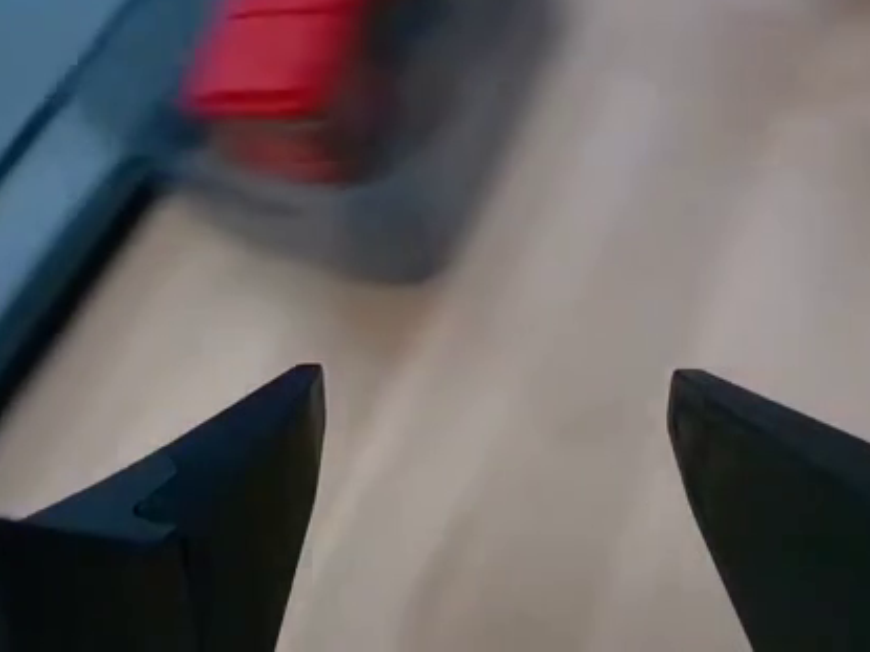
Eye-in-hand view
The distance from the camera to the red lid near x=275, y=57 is 0.225 metres.
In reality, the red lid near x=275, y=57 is 0.053 metres wide.
